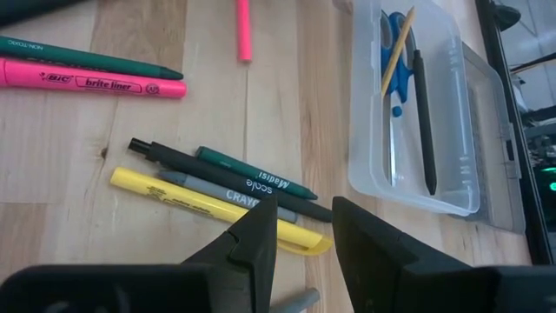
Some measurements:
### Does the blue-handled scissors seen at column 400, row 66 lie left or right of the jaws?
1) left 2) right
2)

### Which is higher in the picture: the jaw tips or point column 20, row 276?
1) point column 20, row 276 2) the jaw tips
2)

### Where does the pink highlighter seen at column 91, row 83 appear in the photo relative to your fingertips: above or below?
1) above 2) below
1)

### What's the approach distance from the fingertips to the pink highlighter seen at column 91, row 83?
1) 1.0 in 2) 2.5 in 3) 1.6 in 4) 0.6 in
3)

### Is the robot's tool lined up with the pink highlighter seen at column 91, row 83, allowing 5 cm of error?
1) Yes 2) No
2)

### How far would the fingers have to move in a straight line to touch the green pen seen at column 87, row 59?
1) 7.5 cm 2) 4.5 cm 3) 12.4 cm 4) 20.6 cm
3)

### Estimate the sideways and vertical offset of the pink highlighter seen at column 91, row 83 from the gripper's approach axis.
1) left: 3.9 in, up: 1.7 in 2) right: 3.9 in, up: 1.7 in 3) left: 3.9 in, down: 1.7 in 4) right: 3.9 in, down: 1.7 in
1)

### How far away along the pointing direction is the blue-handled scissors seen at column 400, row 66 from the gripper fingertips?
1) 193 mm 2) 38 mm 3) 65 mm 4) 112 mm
1)

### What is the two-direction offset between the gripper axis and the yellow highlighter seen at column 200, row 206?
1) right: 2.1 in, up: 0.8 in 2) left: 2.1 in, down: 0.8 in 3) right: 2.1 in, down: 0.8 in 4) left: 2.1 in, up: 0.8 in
2)

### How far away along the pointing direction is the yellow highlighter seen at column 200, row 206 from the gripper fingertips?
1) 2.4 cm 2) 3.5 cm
2)

